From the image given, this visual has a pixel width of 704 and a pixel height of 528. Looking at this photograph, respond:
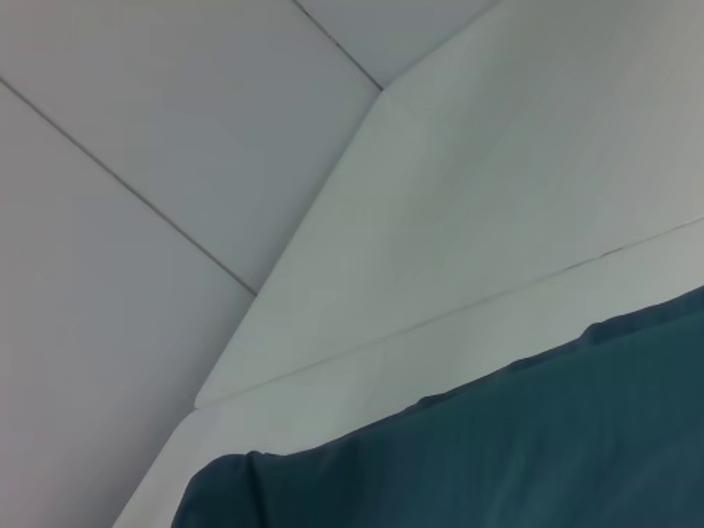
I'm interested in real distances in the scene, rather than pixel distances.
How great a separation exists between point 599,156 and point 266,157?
2.054 feet

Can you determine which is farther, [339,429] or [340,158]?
[340,158]

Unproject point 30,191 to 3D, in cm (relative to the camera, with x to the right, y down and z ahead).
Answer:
(-36.6, -8.2, 102.4)

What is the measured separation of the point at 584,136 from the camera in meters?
0.686

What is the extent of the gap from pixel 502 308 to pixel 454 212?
7.82 inches

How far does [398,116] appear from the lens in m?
1.160

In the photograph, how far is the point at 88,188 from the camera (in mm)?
1059

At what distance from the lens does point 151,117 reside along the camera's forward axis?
1.120 metres

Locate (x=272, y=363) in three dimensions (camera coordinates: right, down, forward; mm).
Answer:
(-79, 99, 888)

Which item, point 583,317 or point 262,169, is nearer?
point 583,317

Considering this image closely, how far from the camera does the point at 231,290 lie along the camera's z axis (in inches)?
44.31

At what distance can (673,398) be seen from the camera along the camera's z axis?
398 mm

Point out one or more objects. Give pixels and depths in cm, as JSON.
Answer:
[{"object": "shirt", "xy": [530, 505], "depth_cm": 42.9}]

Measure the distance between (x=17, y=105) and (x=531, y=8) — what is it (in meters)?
0.598

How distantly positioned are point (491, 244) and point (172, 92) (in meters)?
0.604

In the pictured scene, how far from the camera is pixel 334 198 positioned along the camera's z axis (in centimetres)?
112.9

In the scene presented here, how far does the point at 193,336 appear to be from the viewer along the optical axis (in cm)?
108.4

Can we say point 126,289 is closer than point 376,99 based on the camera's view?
Yes
